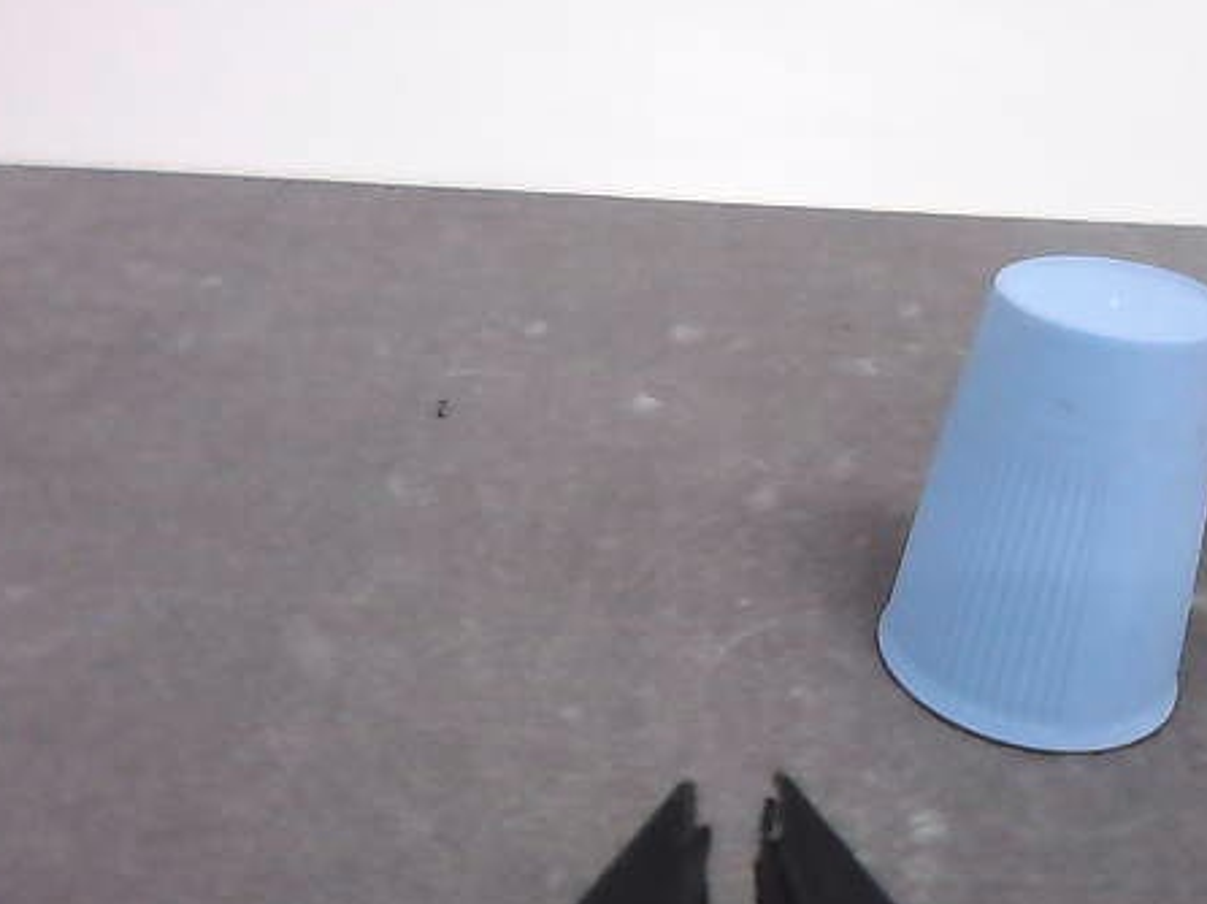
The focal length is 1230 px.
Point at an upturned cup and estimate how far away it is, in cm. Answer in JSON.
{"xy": [1064, 510], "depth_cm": 30.0}
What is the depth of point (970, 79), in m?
0.696
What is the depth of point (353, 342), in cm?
51.5
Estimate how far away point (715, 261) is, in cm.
63.4
